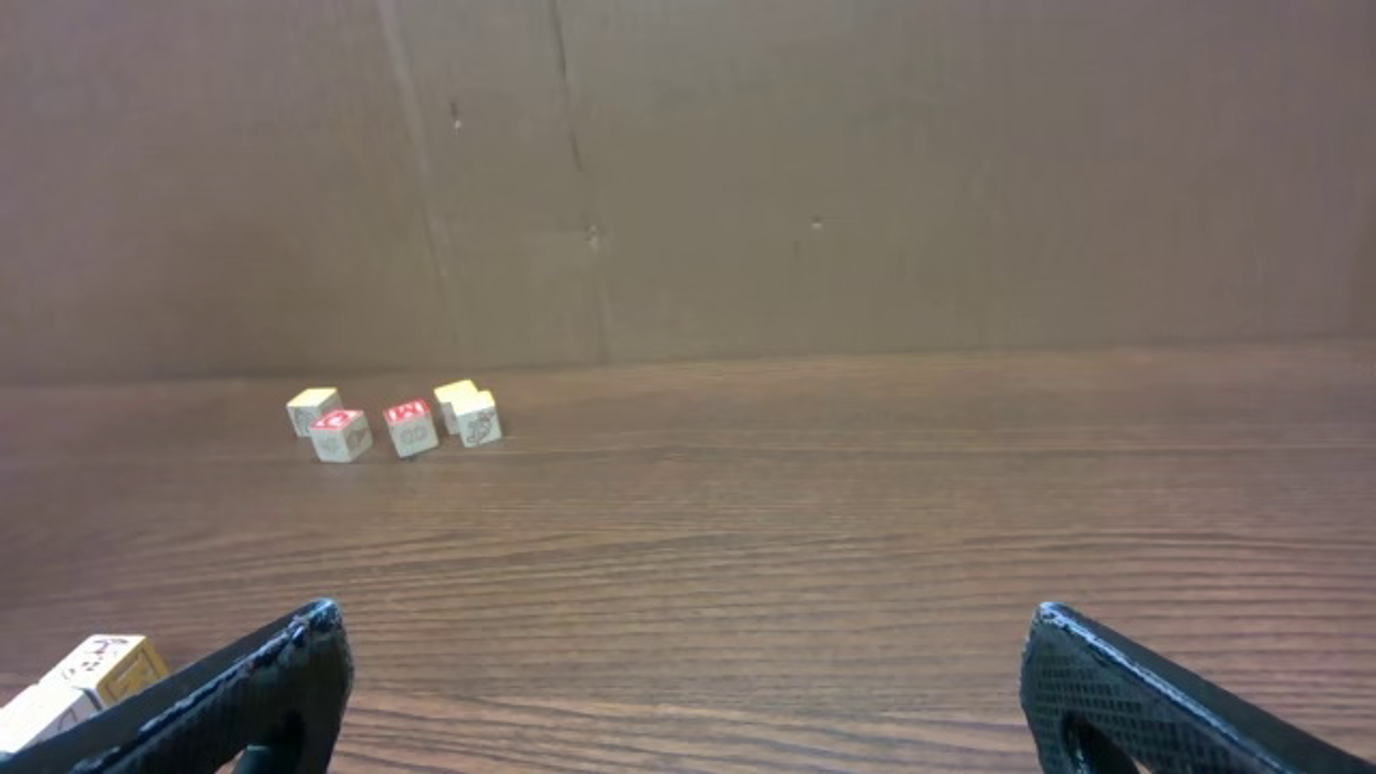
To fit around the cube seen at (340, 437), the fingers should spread 4.3 centimeters.
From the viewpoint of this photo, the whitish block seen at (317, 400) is 56.3 centimeters away.
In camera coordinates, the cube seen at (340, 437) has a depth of 52.7 centimeters.
